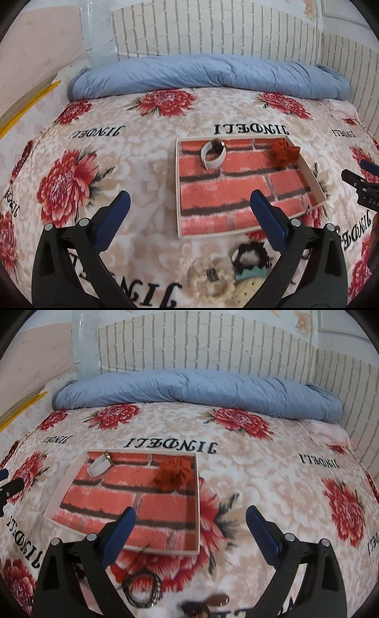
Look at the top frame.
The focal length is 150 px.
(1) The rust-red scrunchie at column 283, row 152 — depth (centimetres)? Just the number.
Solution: 30
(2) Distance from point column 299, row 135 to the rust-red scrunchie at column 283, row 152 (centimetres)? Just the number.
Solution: 21
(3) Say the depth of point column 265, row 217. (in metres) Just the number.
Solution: 0.08
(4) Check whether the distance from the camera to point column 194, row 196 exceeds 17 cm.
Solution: Yes
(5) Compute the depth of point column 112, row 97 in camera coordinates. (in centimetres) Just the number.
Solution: 70
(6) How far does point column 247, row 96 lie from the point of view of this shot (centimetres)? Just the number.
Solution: 63
